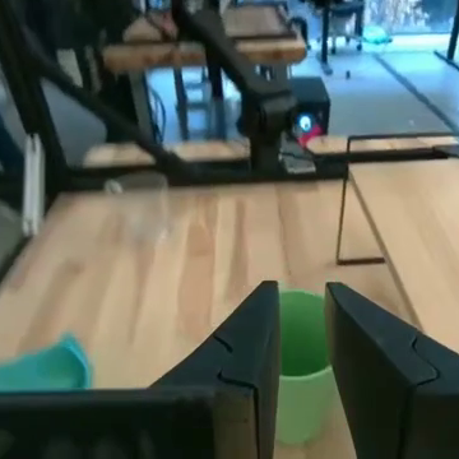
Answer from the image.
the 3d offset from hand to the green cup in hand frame Right 2.2cm, down 15.7cm and forward 14.4cm
